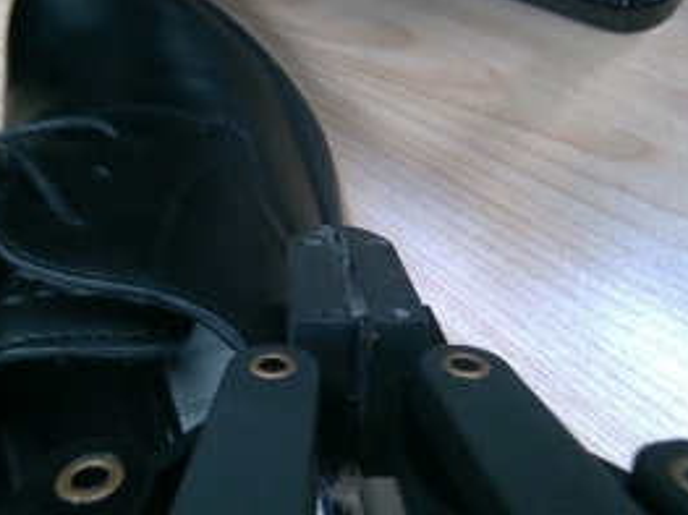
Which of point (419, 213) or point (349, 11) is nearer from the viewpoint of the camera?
point (419, 213)

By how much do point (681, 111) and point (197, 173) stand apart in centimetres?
13.8

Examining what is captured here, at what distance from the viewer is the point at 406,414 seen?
80mm

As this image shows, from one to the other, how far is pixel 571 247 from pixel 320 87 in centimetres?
10.3

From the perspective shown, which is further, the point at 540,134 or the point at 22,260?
the point at 540,134

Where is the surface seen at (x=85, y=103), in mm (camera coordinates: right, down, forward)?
(-75, -45, 157)

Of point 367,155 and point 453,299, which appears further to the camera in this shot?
point 367,155

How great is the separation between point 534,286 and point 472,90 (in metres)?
0.068

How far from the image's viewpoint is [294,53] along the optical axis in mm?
217

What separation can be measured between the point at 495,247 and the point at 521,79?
56mm

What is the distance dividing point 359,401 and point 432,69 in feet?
0.475

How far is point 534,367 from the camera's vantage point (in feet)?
0.541

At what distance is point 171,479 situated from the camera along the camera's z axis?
0.060m

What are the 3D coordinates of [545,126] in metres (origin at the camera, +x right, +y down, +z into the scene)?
(0.061, -0.040, 0.181)

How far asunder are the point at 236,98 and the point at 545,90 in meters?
0.096

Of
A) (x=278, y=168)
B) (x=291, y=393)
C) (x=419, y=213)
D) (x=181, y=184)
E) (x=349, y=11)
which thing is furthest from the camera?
(x=349, y=11)

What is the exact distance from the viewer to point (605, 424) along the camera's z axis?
0.513 ft

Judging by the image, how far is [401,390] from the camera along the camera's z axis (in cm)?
8.2

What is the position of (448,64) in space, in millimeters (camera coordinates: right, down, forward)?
(35, -66, 196)

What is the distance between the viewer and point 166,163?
0.127 metres

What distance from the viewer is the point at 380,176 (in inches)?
7.61

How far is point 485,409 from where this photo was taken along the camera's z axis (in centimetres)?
6.6

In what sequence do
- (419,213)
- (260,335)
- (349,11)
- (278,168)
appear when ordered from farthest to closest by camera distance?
(349,11), (419,213), (278,168), (260,335)
